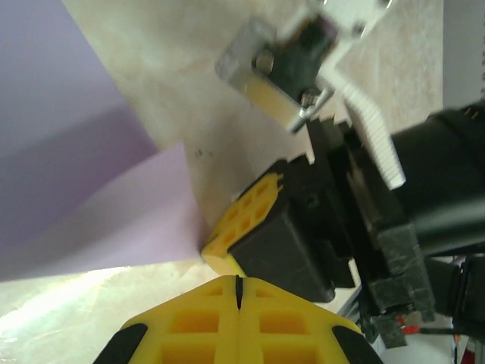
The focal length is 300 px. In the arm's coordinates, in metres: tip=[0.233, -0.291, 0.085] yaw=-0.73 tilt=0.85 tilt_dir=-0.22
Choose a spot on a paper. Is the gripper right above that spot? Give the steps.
Paper: pixel (144, 219)
Where the gripper would land: (136, 246)
Offset right in the picture ≈ 0.004 m
Offset up in the picture ≈ 0.013 m
Picture right, in the arm's axes = (cos(yaw), sin(yaw)) = (cos(-0.73), sin(-0.73)) = (0.745, -0.667)
Picture up, in the arm's axes = (-sin(yaw), cos(yaw)) = (0.667, 0.745)
Move = offset right * picture right + offset up * picture up = 0.004 * (0.745, -0.667) + 0.013 * (0.667, 0.745) = (0.012, 0.007) m
Goal = tip + move = (0.233, -0.291) + (0.012, 0.007) = (0.245, -0.284) m
Length of the move = sqrt(0.012^2 + 0.007^2) = 0.014 m
Lined up (within 0.02 m)? 0.014 < 0.02, so yes
